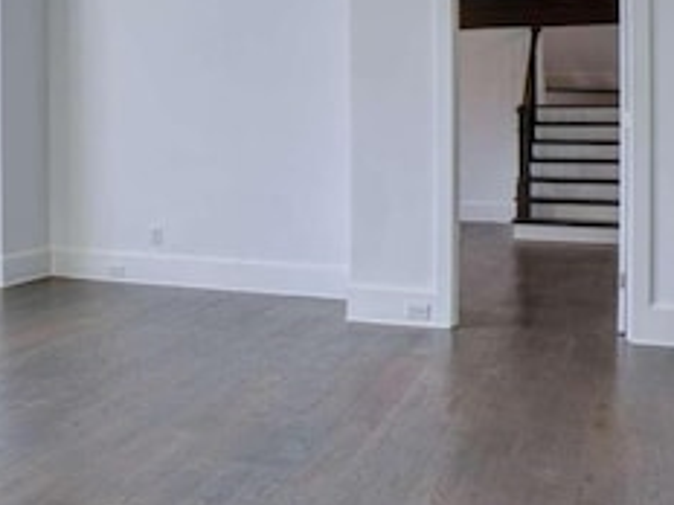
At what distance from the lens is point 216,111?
6512 mm

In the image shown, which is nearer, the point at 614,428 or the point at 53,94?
the point at 614,428

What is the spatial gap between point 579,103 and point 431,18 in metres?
6.54

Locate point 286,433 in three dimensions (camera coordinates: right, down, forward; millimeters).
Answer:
(-208, 667, 3825)

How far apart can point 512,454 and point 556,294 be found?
3.25 meters

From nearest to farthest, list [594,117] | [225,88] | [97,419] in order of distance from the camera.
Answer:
[97,419], [225,88], [594,117]

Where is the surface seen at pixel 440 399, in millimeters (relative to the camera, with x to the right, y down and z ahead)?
(400, 592, 4371)

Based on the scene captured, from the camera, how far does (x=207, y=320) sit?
5.70 m

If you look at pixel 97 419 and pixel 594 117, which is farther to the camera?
pixel 594 117

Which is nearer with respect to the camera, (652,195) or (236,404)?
(236,404)

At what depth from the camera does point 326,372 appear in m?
4.69

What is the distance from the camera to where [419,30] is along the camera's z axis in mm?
5476

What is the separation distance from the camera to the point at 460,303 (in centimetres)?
641

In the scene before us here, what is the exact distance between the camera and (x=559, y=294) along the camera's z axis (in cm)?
687

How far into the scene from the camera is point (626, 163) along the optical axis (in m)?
5.45

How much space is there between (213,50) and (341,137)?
3.45ft

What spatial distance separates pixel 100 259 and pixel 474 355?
2947 millimetres

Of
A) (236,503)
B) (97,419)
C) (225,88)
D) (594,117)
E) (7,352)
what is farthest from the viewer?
(594,117)

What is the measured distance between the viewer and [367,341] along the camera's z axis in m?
5.35

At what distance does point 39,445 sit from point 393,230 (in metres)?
2.68

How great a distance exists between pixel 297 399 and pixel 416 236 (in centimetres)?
166

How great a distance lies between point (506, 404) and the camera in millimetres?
4339

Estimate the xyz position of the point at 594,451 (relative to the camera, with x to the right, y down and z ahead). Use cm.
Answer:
(87, 68, 383)
